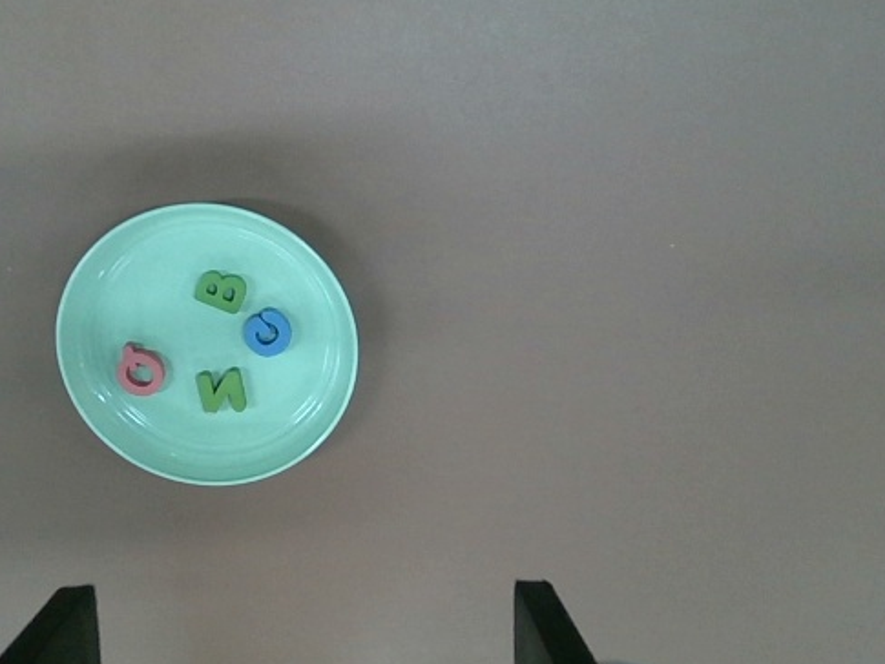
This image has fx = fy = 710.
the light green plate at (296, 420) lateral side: left
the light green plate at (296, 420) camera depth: 501 mm
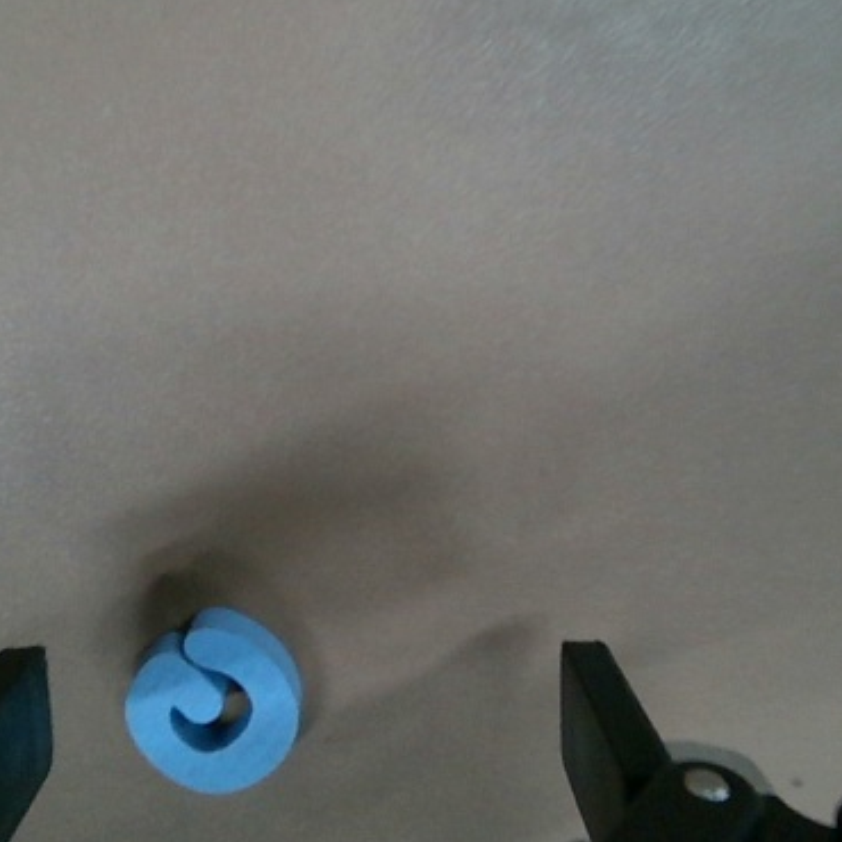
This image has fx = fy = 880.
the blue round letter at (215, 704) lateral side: left
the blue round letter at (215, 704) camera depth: 160 mm
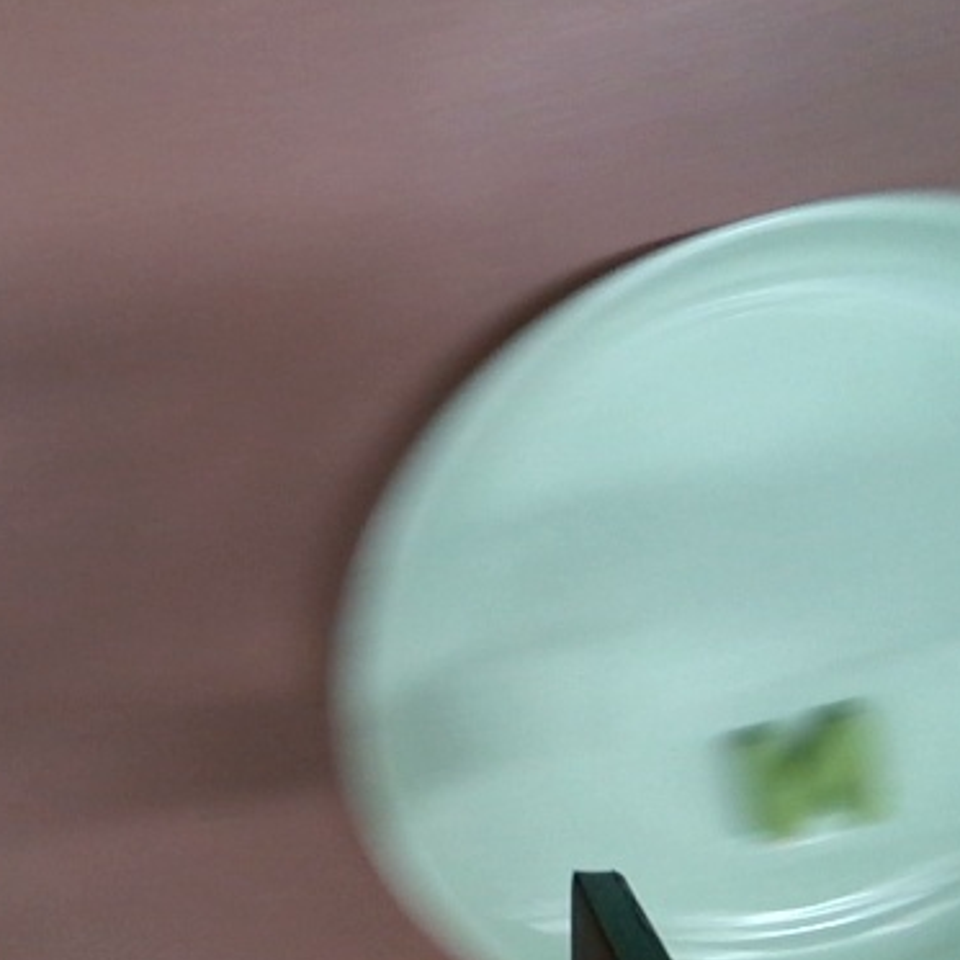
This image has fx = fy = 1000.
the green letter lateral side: right
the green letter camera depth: 238 mm
